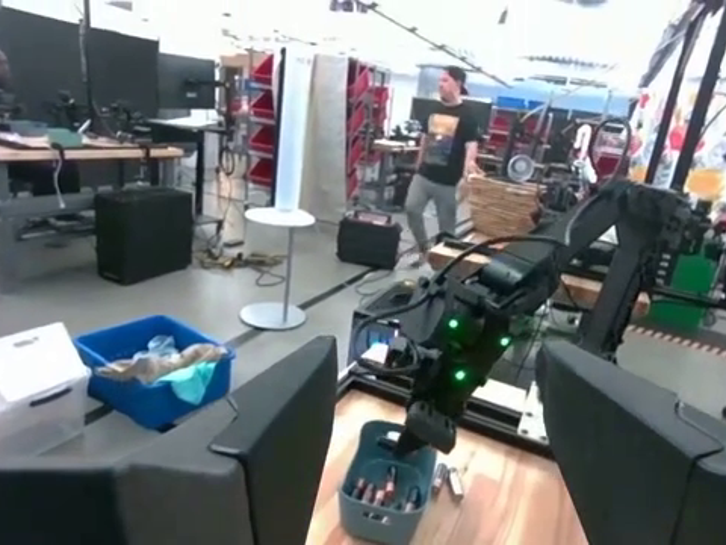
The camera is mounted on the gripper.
the spot at (170, 114) depth value = 4.23 meters
the spot at (171, 152) z distance from camera = 3.84 meters
the spot at (701, 362) or the spot at (493, 200) in front = the spot at (493, 200)
